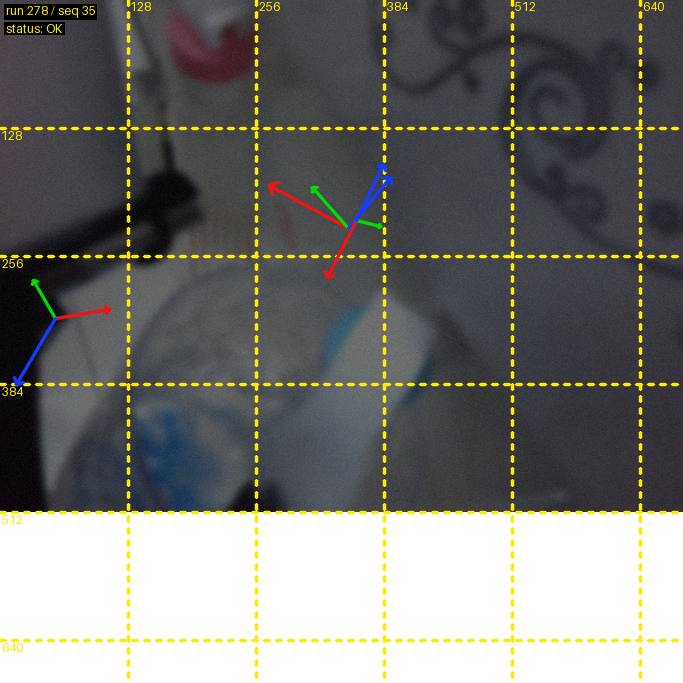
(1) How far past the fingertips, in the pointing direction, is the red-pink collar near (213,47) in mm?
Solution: 99
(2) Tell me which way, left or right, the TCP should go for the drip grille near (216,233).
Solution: left
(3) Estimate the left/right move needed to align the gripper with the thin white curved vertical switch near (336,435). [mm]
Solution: right by 14
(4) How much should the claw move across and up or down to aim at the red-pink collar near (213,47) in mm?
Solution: left by 19, up by 56
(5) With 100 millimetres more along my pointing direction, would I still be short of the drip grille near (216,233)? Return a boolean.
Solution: True
